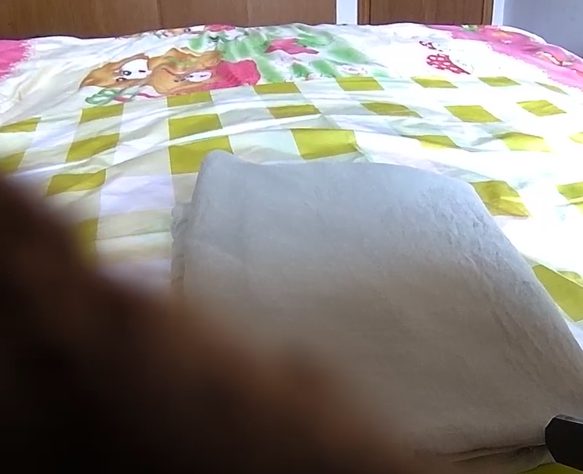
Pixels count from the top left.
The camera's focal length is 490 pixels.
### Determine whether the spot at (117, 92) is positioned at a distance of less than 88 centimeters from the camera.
yes

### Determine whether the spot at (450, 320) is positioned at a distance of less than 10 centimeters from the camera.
no

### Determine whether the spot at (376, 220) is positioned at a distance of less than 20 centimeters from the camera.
no

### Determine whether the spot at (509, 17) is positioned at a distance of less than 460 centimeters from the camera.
yes

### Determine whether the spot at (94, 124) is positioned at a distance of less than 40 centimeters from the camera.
no

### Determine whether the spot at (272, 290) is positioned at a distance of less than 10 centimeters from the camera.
no

